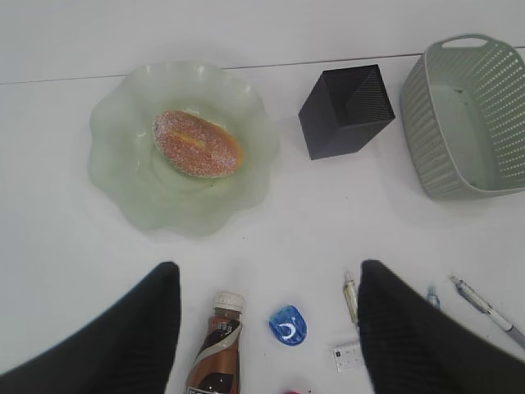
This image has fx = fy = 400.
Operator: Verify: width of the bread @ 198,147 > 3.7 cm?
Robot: yes
